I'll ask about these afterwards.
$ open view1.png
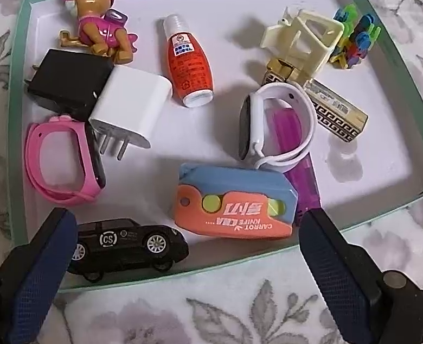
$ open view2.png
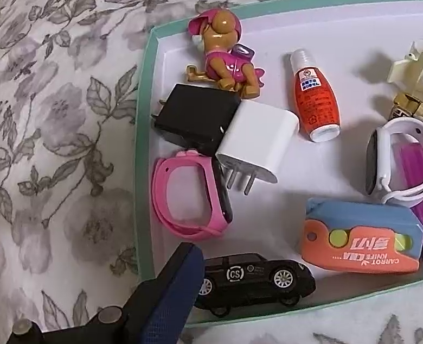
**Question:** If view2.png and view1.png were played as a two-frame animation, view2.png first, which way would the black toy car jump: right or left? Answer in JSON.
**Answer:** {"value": "left"}

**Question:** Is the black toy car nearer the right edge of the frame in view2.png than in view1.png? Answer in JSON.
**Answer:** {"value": "yes"}

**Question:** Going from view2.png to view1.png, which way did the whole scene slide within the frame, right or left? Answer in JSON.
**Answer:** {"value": "left"}

